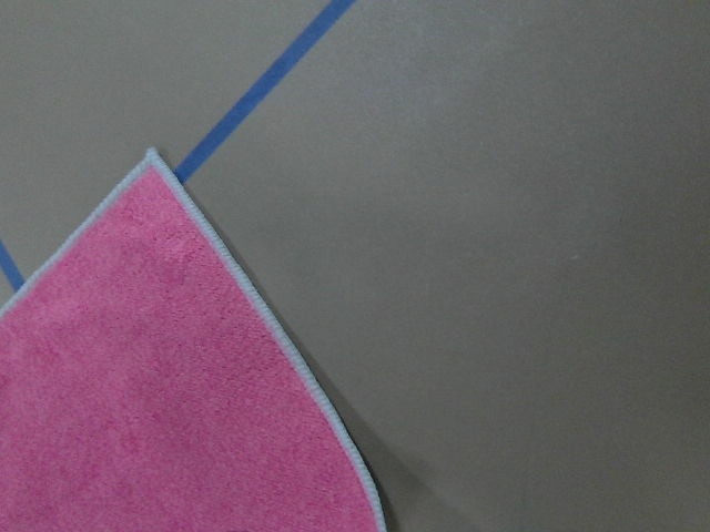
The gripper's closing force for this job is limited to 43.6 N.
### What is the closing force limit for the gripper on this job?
The closing force limit is 43.6 N.

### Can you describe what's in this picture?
A pink cloth with a pale blue stitched edge lies on a plain grey surface marked with blue lines.

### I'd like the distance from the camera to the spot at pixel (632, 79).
approximately 7.8 inches

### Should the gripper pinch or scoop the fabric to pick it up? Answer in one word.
Pinch

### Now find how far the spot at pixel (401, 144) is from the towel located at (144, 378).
approximately 6.3 inches

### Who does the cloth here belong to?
The photo can't tell me who owns it.

